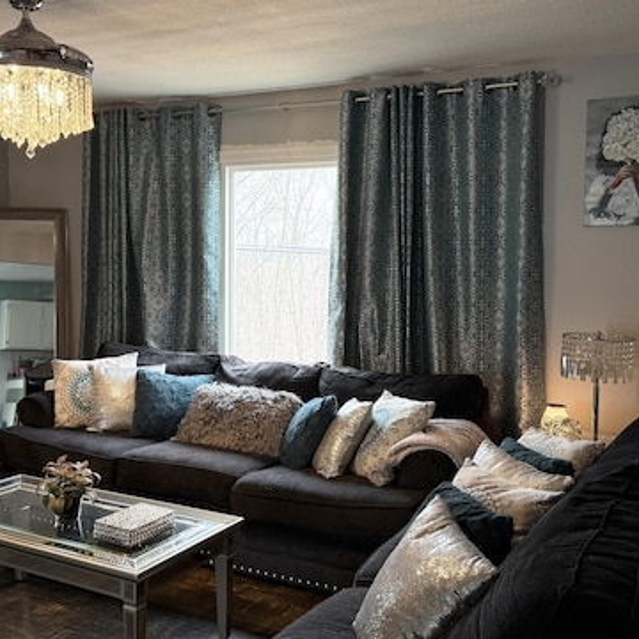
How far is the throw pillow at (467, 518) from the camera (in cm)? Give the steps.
Endpoints: (424, 498), (510, 550)
Real size ≈ 27.3 cm
Size in pixels = √((510 - 424)² + (550 - 498)²) = 100 px
Focal length ≈ 790 px
Distance = focal length · real size / size in pixels = 790 · 27.3 / 100 = 215.7 cm
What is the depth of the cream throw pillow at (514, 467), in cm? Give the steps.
Endpoints: (475, 451), (564, 490)
Real size ≈ 32.7 cm
Size in pixels = √((564 - 475)² + (490 - 451)²) = 97 px
Distance = focal length · real size / size in pixels = 790 · 32.7 / 97 = 266.3 cm
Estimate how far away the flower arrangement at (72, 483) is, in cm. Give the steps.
Endpoints: (87, 459), (52, 513)
Real size ≈ 25.0 cm
Size in pixels = √((87 - 52)² + (513 - 459)²) = 64 px
Distance = focal length · real size / size in pixels = 790 · 25.0 / 64 = 308.6 cm
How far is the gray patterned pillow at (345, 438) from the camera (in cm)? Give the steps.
Endpoints: (362, 401), (322, 477)
Real size ≈ 40.4 cm
Size in pixels = √((362 - 322)² + (477 - 401)²) = 86 px
Distance = focal length · real size / size in pixels = 790 · 40.4 / 86 = 371.1 cm
